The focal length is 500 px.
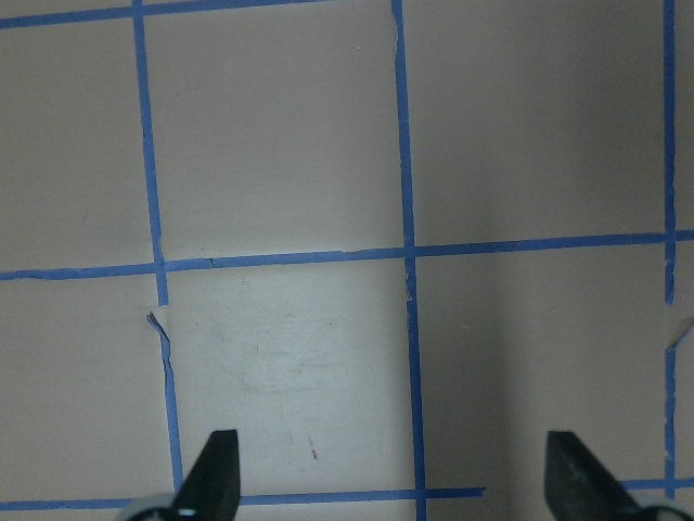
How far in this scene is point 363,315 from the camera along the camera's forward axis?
484 mm

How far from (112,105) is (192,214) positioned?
0.127 metres

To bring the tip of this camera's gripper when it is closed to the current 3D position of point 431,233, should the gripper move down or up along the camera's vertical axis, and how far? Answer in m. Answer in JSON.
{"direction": "up", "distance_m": 0.083}

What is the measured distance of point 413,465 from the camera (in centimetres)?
49.6

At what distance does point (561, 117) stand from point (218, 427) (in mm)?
442

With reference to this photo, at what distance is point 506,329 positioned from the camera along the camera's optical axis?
480 millimetres

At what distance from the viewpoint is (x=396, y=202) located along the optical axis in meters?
0.473

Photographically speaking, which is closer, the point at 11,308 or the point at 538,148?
the point at 538,148

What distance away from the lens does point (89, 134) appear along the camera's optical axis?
0.479 metres

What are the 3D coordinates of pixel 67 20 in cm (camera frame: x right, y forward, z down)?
(-26.8, 47.0, -22.6)

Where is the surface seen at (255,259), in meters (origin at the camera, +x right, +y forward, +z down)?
(-0.093, 0.484, 0.000)

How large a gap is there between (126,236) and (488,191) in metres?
0.349

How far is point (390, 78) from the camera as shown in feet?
1.519

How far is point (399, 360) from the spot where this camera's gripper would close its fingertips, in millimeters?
331

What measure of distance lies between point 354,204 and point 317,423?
8.60 inches

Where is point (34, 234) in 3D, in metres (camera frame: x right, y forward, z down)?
(-0.311, 0.490, -0.024)

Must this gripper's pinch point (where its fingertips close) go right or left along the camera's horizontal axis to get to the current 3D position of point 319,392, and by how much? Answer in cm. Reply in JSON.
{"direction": "left", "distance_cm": 4.4}

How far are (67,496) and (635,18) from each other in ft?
2.361

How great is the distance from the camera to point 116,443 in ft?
1.662

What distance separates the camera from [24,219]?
19.27 inches

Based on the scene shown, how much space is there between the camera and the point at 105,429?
0.506 m

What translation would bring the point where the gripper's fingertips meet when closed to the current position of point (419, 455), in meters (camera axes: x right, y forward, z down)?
(0.055, 0.334, 0.134)

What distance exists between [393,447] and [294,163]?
29.3 centimetres
